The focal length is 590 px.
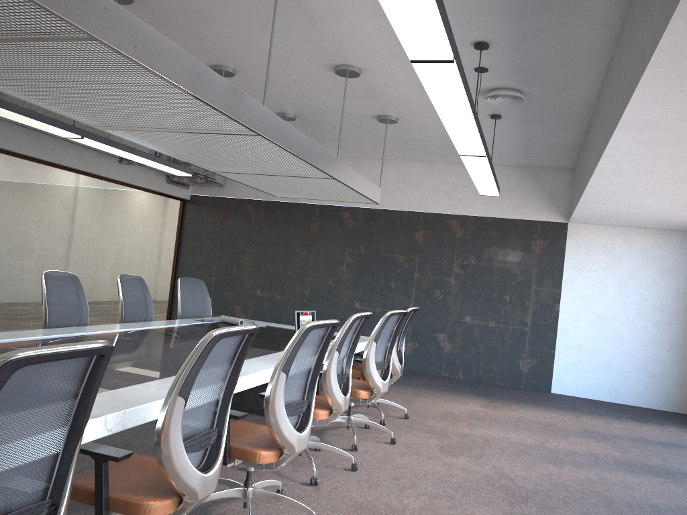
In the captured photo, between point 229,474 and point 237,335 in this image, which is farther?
point 229,474

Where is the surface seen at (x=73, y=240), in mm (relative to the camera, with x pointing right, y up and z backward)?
(-3818, 242, -8413)

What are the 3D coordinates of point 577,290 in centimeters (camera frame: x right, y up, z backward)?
(346, -49, -878)

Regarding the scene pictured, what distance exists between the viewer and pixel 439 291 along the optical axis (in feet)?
30.8

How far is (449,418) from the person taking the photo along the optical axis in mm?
6378

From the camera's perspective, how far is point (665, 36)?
247 centimetres

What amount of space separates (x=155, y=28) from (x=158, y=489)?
4106mm

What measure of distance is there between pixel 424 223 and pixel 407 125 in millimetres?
2395

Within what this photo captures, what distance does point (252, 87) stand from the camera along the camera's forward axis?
6.58 m

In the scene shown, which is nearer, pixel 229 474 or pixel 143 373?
pixel 143 373

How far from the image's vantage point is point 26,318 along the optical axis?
776cm

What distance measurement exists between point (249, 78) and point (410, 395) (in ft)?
13.7

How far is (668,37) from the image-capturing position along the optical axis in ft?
8.10

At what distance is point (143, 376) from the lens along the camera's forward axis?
3.20 meters

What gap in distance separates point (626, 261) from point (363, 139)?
4.19 meters

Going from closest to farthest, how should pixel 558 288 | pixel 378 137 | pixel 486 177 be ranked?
pixel 486 177
pixel 378 137
pixel 558 288

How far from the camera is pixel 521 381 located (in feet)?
29.3

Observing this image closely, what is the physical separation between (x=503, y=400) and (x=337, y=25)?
17.2 feet

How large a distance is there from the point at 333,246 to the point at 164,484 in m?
7.59

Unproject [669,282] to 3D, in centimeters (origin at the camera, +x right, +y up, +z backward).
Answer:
(462, -36, -843)

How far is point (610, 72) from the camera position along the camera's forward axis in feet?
15.2

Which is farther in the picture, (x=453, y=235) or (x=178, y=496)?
(x=453, y=235)

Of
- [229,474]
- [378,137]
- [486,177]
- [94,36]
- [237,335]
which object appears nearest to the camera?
[237,335]
